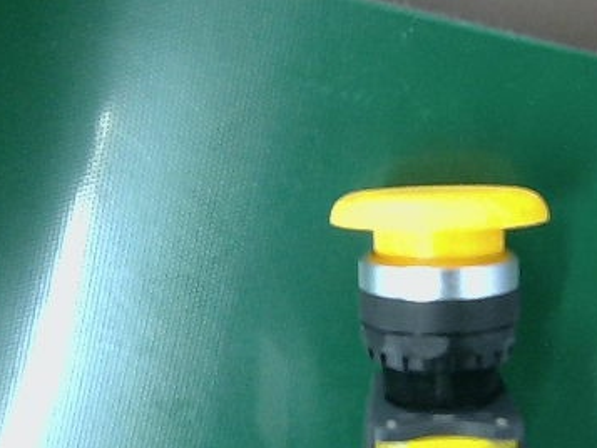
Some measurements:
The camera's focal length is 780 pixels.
### Tell me how far into the scene the point at (117, 40) sits, measured from the camera. (Unit: cm)
16.5

### Seen from the camera, which is farther off, the point at (405, 14) or the point at (489, 402)?
point at (405, 14)

### For this image, is the point at (592, 331) less than 27 cm away from the camera?
Yep

### Work out how far the point at (352, 263) is from the camera's viewpoint. (Unit: cm)
16.2

### Can you measure the point at (592, 331) to the point at (117, 40)? (Unit: cm)
11.4

